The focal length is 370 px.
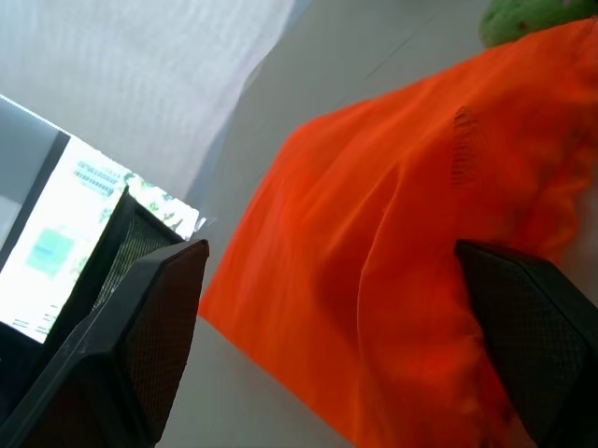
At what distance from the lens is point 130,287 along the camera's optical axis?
70mm

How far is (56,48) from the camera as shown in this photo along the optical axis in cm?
75.9

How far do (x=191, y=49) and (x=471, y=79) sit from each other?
0.789m

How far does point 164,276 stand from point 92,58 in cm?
89.8

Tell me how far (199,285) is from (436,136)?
74 mm

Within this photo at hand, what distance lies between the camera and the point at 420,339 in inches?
3.32

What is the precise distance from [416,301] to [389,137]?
6.5cm

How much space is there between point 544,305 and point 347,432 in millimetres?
68

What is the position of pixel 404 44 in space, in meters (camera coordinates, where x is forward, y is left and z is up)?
(0.258, -0.074, 0.127)

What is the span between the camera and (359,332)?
0.092 metres

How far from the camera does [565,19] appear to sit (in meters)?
0.129

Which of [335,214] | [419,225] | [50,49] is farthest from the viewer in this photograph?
[50,49]

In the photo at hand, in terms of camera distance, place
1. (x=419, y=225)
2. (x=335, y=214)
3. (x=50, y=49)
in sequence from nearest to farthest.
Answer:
(x=419, y=225), (x=335, y=214), (x=50, y=49)

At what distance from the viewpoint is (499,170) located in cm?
9.5

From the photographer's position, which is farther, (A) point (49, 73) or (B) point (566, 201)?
(A) point (49, 73)

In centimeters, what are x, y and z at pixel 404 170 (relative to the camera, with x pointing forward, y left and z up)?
(9.7, -2.7, 1.4)

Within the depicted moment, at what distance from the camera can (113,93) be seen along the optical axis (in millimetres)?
835

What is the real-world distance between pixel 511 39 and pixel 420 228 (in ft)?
0.353

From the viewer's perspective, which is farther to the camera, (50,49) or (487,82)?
(50,49)

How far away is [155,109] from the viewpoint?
0.865m

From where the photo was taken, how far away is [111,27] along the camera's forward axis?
0.746 meters

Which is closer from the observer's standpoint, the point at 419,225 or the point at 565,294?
the point at 565,294

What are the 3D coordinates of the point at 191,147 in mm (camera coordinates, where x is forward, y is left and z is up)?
(930, 271, 193)
